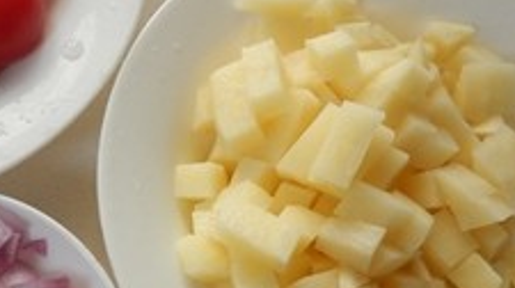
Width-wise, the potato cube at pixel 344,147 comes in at 1.2 centimetres.
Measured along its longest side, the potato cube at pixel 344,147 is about 2.6 centimetres.
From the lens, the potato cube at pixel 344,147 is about 43.4 centimetres away.
